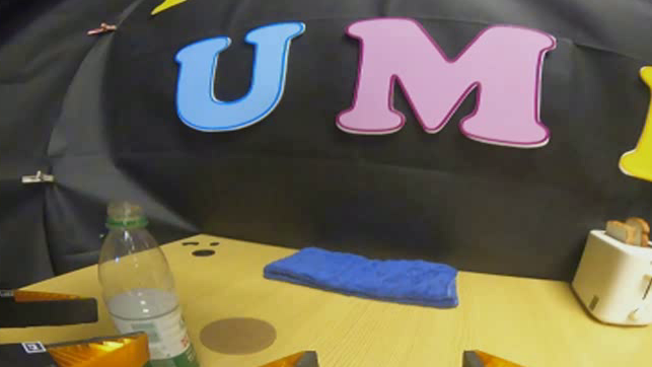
Please estimate how far the point at x=404, y=112 lies from the point at x=646, y=213. (Unit: mm) Digits only. Answer: 558
Which is the far one, the point at x=206, y=189 or the point at x=373, y=359? Answer: point at x=206, y=189
The point at x=404, y=112 — depth, in mm? Digits only. Answer: 518
What is the depth value of the point at x=646, y=213, in mm? Digits only. Answer: 353
